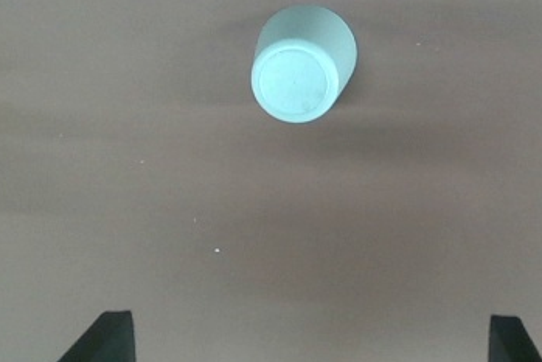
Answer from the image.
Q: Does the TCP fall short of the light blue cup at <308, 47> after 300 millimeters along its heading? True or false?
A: false
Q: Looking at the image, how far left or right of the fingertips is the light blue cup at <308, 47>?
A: left 18 millimeters
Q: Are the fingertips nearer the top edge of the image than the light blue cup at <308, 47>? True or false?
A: false
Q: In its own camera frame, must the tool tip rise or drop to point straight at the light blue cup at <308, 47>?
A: up
